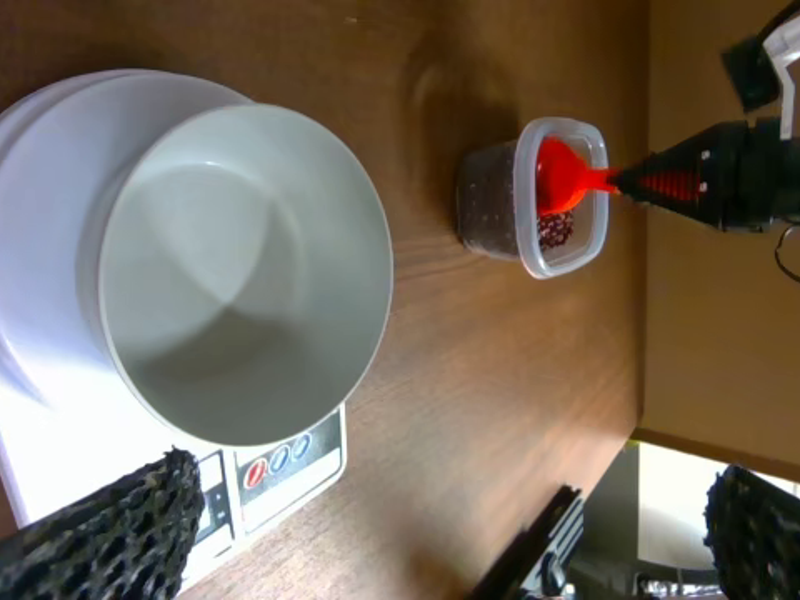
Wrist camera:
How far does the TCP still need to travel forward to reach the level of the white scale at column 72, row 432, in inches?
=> 3.3 inches
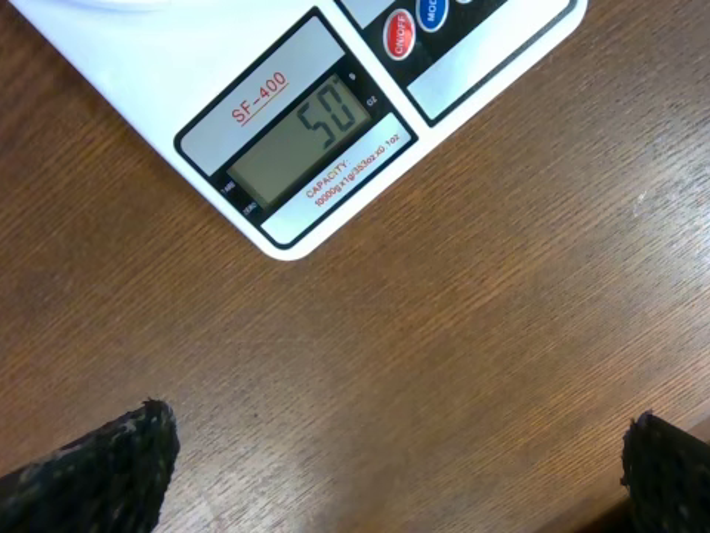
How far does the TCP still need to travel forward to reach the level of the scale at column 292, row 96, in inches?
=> 4.1 inches
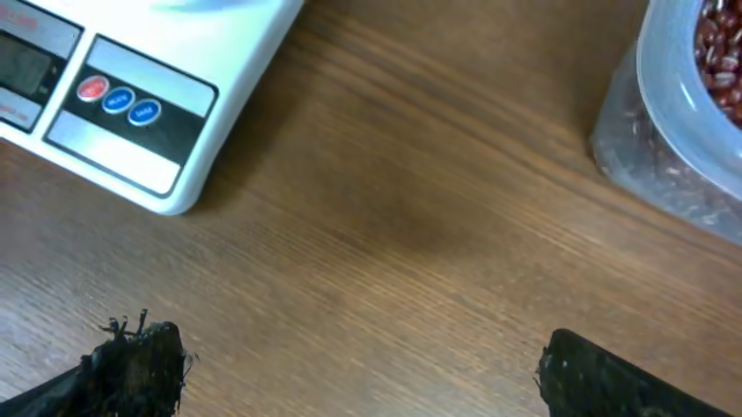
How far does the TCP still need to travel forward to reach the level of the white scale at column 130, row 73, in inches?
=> 4.3 inches
